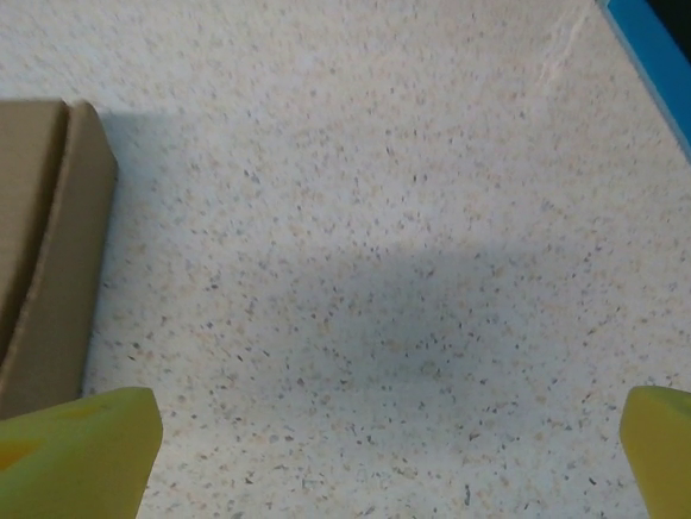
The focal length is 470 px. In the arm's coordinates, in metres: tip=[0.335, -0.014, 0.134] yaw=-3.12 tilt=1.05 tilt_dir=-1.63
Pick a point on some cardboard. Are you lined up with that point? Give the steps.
Cardboard: at (56, 158)
Where the gripper would land if lowered vertically: (351, 479)
Error right in the image ≈ -0.137 m
Error up in the image ≈ 0.120 m
Image right, in the arm's axes = (cos(yaw), sin(yaw)) = (cos(-3.12), sin(-3.12)) = (-1.000, -0.022)
Image up, in the arm's axes = (-sin(yaw), cos(yaw)) = (0.022, -1.000)
Move = error right × image right + error up × image up = -0.137 × (-1.000, -0.022) + 0.120 × (0.022, -1.000) = (0.140, -0.117) m
Goal = tip + move = (0.335, -0.014) + (0.140, -0.117) = (0.475, -0.131) m
Distance to move = √(0.140² + (-0.117)²) = 0.182 m
Lined up (within 0.02 m)? 0.182 ≥ 0.02, so no
